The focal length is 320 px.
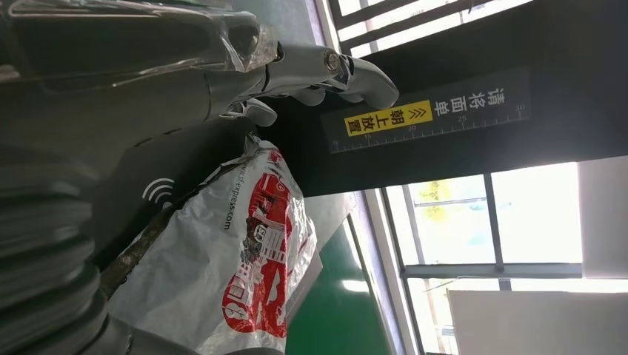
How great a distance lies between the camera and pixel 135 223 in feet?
0.693
